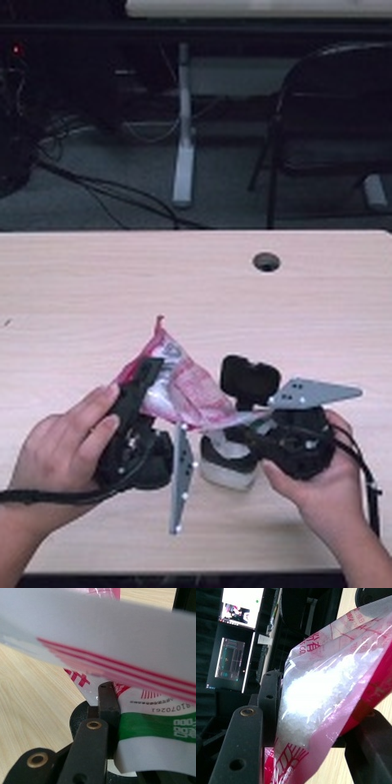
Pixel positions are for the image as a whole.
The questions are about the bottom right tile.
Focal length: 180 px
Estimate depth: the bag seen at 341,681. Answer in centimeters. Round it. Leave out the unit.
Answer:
7
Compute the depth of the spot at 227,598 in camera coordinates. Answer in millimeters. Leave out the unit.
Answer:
1554
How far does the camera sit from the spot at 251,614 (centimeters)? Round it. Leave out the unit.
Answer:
161
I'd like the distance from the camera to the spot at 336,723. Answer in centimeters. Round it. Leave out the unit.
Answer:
7
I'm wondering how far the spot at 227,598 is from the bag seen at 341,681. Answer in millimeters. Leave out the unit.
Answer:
1790
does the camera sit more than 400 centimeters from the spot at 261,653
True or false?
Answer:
False
